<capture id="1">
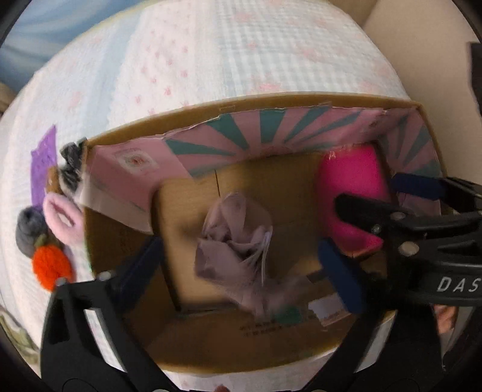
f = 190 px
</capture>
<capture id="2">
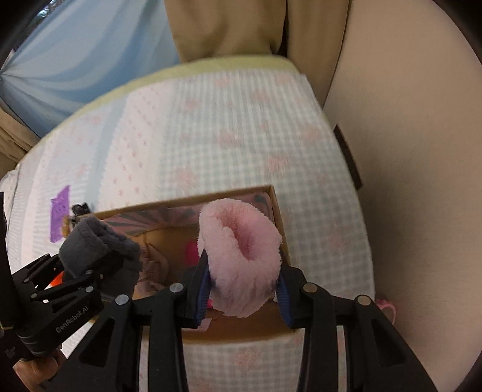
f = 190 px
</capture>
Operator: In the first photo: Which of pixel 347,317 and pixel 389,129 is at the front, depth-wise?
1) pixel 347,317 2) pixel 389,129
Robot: 1
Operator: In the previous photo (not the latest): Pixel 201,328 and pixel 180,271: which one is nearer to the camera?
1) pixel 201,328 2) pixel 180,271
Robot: 1
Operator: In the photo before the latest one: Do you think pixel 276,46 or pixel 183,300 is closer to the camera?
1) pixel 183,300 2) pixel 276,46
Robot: 1
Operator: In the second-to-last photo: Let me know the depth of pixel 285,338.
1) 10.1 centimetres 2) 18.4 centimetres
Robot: 1
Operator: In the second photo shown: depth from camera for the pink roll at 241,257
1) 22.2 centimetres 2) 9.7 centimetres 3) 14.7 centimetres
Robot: 2
